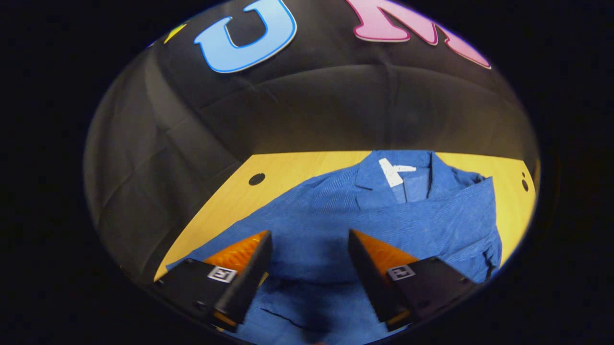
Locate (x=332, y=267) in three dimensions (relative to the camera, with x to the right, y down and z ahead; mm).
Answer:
(31, 133, 165)

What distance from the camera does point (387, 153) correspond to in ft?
1.075

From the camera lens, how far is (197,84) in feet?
1.007

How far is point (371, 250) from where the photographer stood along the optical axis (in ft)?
0.328

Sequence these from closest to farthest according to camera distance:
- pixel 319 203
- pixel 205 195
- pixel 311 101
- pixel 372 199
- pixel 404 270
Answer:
pixel 404 270
pixel 372 199
pixel 319 203
pixel 311 101
pixel 205 195

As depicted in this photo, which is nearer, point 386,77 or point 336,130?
point 386,77

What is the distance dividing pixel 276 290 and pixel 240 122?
49.7cm

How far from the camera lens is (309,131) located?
393mm

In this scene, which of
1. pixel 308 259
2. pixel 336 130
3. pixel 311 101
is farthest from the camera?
pixel 336 130

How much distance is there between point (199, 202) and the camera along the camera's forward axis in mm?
634

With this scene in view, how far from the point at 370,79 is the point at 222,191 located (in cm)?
51.1

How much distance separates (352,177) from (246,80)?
0.376 m

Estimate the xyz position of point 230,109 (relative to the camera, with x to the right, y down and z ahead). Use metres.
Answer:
(-0.241, -0.235, 0.385)

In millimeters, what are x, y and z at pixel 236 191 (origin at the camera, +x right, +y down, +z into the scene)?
(-204, 48, 399)

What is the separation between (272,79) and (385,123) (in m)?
0.289

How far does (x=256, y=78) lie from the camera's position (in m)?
0.288

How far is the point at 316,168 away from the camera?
1.244ft

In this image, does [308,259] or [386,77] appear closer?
[308,259]

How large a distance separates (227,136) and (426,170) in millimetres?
620

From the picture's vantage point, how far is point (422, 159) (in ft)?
0.908

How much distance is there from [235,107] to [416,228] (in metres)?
0.533

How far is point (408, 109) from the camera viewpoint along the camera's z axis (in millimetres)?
246

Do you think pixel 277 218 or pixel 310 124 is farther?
pixel 310 124
